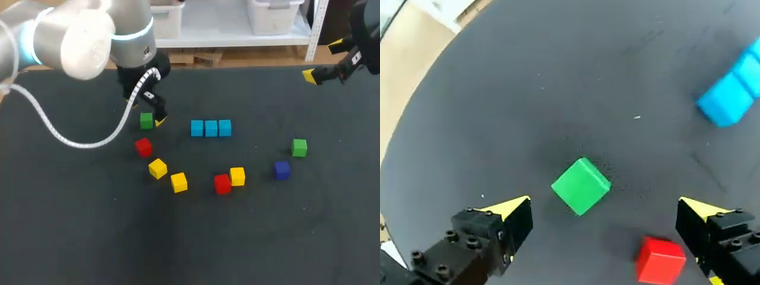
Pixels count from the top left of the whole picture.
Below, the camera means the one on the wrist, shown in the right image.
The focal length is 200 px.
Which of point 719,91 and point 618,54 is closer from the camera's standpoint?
point 719,91

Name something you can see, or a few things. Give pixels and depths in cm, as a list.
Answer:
- red cube (661, 260): 12.4 cm
- desk (576, 65): 17.3 cm
- green cube (582, 186): 14.0 cm

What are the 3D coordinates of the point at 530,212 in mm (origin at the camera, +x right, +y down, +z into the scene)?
(-24, 42, 114)

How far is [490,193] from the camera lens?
0.621ft

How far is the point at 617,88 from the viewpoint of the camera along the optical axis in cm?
16.4

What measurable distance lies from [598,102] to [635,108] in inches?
1.27

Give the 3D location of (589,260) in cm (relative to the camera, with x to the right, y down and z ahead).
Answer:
(1.3, 11.1, 16.5)

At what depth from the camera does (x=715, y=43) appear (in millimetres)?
142

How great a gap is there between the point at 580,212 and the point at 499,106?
0.409ft

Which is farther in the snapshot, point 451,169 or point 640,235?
point 451,169

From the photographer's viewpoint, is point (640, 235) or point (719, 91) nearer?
point (719, 91)

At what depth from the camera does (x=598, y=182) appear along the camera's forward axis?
0.14 meters

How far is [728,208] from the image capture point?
13.6 cm

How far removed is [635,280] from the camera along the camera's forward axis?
154 millimetres

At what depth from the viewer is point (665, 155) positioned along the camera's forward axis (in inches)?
6.03

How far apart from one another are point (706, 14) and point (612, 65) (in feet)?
0.41

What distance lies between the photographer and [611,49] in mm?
166

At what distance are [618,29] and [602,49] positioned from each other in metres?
0.03
